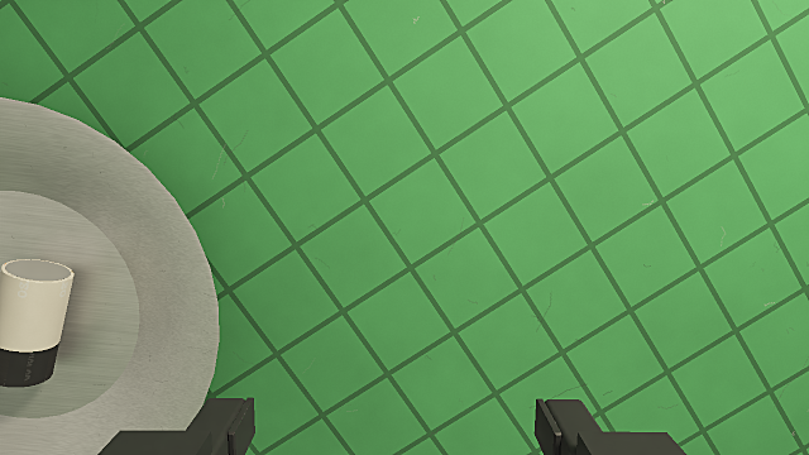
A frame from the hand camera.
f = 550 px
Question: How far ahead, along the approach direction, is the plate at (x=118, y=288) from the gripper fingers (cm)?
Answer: 15.4

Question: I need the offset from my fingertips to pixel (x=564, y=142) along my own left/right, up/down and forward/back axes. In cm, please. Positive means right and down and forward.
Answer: 9.6, -7.8, 16.3

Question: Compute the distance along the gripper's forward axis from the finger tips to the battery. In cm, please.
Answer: 12.3

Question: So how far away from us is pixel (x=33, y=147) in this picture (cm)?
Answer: 29.0

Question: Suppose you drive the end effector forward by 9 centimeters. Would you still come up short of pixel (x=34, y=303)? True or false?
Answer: true

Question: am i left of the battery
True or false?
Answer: false

